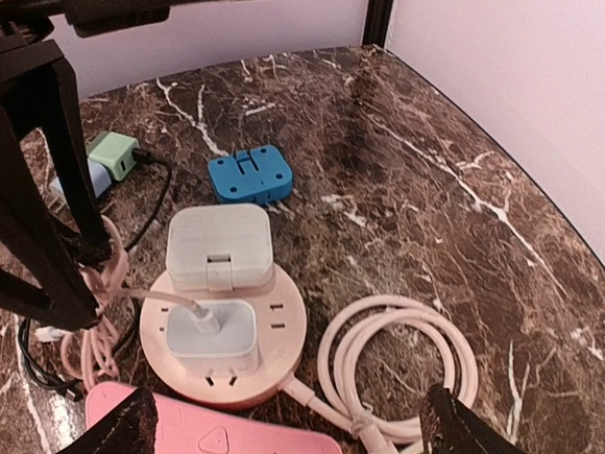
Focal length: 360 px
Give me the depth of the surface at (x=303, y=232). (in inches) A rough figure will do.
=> 11
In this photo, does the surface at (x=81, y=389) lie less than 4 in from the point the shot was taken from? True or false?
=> false
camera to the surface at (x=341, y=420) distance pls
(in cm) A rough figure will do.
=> 19
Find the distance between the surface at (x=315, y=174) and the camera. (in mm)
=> 321
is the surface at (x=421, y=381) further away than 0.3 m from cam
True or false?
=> false
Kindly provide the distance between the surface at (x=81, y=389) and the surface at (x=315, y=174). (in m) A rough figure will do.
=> 0.26
